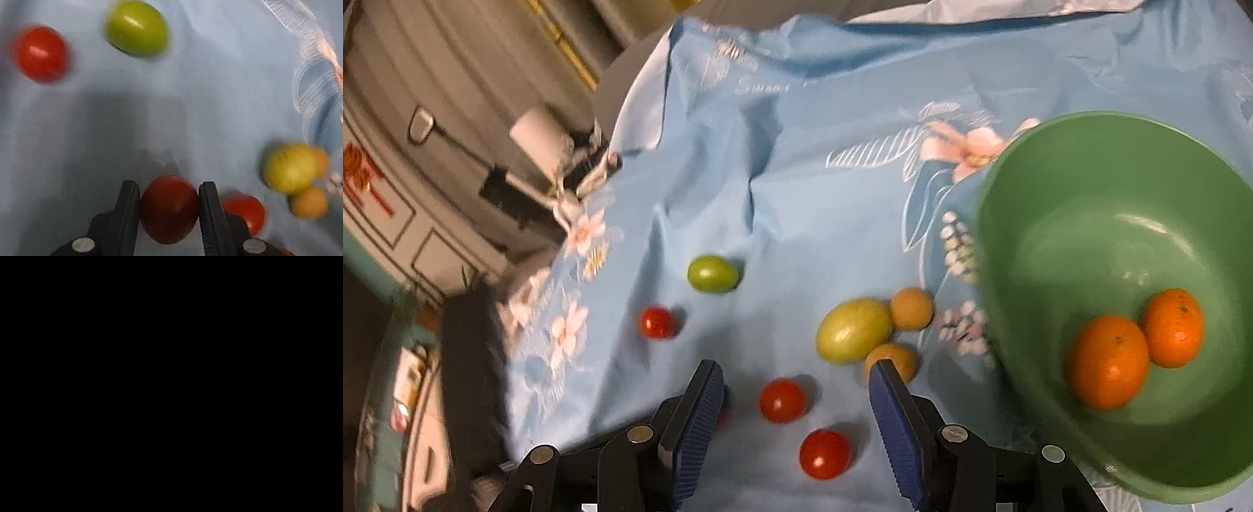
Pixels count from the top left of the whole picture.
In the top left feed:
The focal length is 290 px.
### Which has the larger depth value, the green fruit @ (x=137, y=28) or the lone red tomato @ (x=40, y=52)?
The green fruit.

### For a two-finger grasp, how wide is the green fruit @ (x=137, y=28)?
4.3 centimetres.

